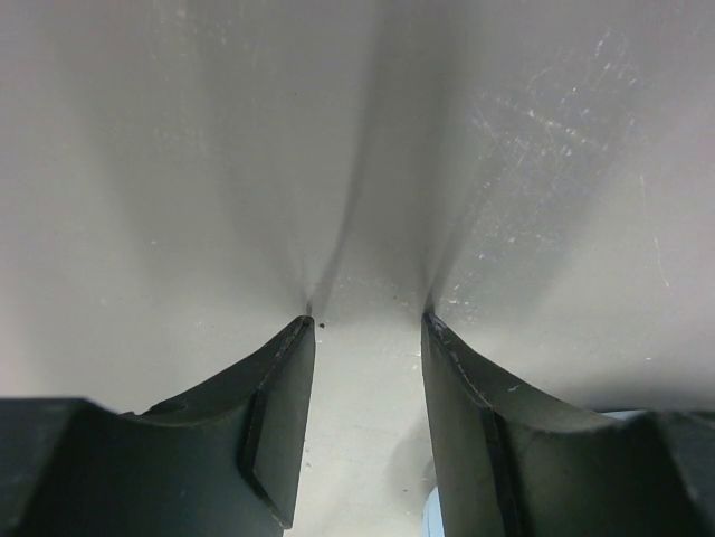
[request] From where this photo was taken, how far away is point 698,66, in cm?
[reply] The depth is 8.9 cm.
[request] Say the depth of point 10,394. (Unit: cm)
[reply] The camera is 20.9 cm from point 10,394.
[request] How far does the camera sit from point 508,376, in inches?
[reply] It's 3.6 in away.
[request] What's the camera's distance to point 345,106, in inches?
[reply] The camera is 4.0 in from point 345,106.
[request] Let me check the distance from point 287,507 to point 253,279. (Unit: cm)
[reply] My estimate is 6.9 cm.
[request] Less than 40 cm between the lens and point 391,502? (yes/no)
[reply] Yes.
